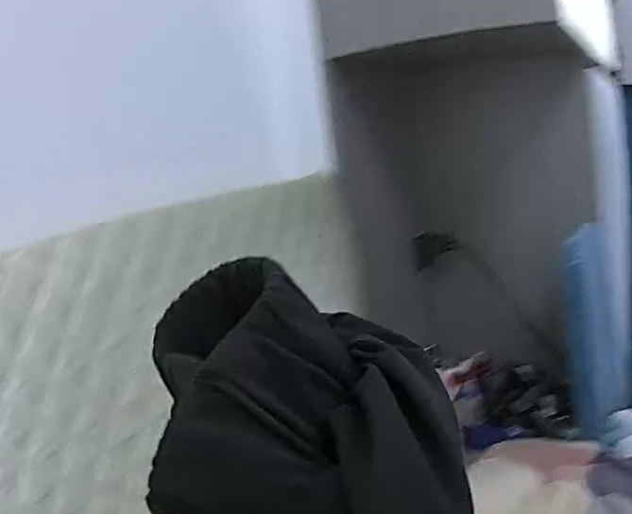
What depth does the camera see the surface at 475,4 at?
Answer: ~890 mm
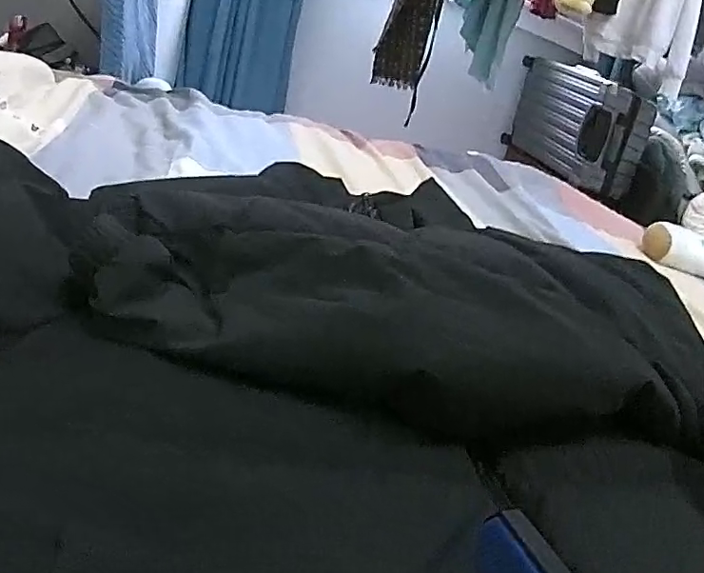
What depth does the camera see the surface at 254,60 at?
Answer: ~2000 mm
